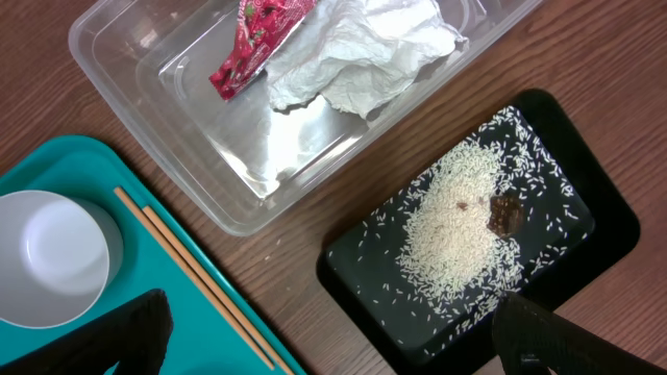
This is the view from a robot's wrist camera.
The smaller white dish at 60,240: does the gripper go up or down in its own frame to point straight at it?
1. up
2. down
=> 2
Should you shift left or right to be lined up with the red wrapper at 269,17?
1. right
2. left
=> 2
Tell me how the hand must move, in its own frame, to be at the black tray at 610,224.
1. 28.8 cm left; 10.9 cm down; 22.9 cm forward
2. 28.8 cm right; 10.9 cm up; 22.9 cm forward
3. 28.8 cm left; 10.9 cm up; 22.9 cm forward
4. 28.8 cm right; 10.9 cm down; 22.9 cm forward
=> 4
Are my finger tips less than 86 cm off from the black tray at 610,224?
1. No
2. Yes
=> 2
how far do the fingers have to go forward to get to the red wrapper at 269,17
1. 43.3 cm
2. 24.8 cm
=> 2
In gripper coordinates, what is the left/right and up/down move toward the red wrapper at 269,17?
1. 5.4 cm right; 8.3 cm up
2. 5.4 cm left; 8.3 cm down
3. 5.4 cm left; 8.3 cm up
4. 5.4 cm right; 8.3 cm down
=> 3
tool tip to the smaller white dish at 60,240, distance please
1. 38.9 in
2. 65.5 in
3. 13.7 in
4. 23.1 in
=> 3
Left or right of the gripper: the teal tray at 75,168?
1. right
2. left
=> 2
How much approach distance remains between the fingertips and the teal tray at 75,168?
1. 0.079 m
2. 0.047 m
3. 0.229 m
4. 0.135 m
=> 3
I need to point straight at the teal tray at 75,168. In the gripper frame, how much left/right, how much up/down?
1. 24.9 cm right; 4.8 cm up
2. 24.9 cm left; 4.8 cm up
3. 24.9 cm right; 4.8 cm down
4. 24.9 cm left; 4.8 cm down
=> 4
